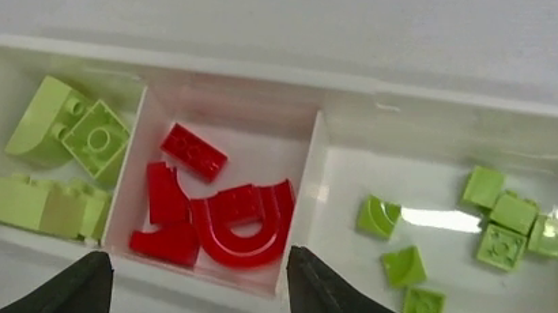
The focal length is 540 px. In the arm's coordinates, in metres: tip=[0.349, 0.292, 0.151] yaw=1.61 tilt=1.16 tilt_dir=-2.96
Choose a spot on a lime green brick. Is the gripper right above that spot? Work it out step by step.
Lime green brick: pixel (403, 266)
Where the gripper would land: (258, 282)
Gap right in the picture: about 0.055 m
Gap up in the picture: about 0.009 m
Picture right, in the arm's axes = (cos(yaw), sin(yaw)) = (cos(1.61), sin(1.61)) = (-0.039, 0.999)
Picture up, in the arm's axes = (-sin(yaw), cos(yaw)) = (-0.999, -0.039)
Move = gap right * picture right + gap up * picture up = 0.055 * (-0.039, 0.999) + 0.009 * (-0.999, -0.039) = (-0.011, 0.055) m
Goal = tip + move = (0.349, 0.292) + (-0.011, 0.055) = (0.338, 0.347) m
Length of the move = sqrt((-0.011)^2 + 0.055^2) = 0.056 m
Lined up (within 0.02 m)? 0.056 >= 0.02, so no
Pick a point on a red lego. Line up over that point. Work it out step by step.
Red lego: pixel (183, 146)
Where the gripper would land: (258, 282)
Gap right in the picture: about -0.044 m
Gap up in the picture: about 0.072 m
Picture right, in the arm's axes = (cos(yaw), sin(yaw)) = (cos(1.61), sin(1.61)) = (-0.039, 0.999)
Picture up, in the arm's axes = (-sin(yaw), cos(yaw)) = (-0.999, -0.039)
Move = gap right * picture right + gap up * picture up = -0.044 * (-0.039, 0.999) + 0.072 * (-0.999, -0.039) = (-0.070, -0.047) m
Goal = tip + move = (0.349, 0.292) + (-0.070, -0.047) = (0.279, 0.245) m
Length of the move = sqrt((-0.070)^2 + (-0.047)^2) = 0.084 m
Lined up before moving (within 0.02 m)? 0.084 >= 0.02, so no
